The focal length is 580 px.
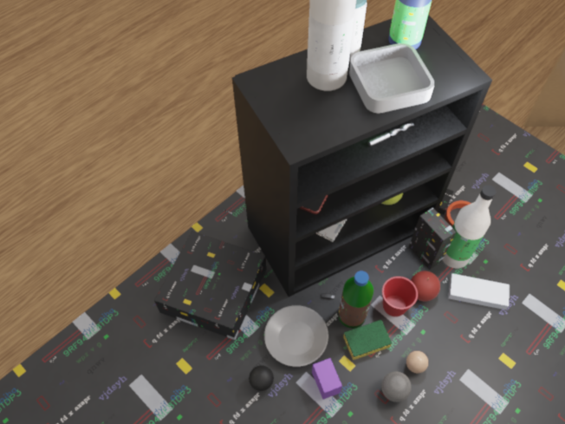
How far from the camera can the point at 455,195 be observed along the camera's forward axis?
1.61m

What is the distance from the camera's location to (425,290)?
4.554 feet

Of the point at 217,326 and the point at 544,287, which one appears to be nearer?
the point at 217,326

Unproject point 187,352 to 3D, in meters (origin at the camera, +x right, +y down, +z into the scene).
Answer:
(-0.226, 0.334, 1.373)

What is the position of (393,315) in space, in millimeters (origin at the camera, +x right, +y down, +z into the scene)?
(274, 254, 1403)

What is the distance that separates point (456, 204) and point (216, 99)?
160.8 cm

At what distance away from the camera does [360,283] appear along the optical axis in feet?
4.05

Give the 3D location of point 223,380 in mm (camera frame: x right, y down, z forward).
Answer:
(-138, 391, 1336)

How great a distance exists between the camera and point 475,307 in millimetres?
1429

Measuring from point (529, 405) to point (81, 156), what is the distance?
2.13 metres

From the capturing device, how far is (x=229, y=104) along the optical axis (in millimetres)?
2837

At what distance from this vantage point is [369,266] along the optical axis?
1.49 m

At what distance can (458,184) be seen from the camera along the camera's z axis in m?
1.63

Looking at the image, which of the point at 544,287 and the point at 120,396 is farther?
the point at 544,287

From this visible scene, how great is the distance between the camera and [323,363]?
1.29 meters

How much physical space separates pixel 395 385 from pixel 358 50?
2.354 feet

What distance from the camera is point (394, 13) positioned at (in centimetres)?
109.5

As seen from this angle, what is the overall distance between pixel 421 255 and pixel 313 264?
0.930ft

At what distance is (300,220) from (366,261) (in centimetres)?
33.7

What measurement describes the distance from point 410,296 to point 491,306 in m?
0.22
